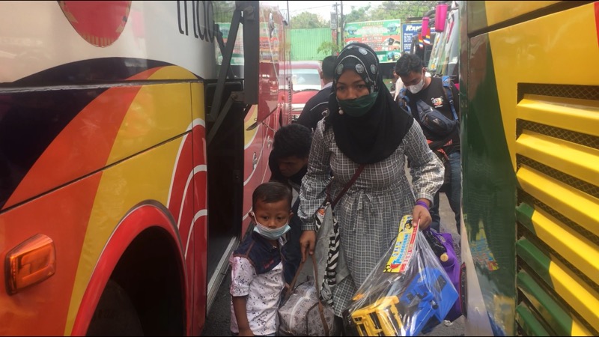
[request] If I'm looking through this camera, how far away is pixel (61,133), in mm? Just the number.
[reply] 1956
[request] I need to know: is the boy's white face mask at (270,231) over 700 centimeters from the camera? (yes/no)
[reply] No.
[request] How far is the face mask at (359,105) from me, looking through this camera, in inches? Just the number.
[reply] 110
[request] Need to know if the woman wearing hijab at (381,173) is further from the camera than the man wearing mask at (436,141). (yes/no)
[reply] No.
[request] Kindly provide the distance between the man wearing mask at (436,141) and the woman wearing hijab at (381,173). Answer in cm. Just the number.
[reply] 151
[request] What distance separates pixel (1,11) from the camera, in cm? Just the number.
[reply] 180
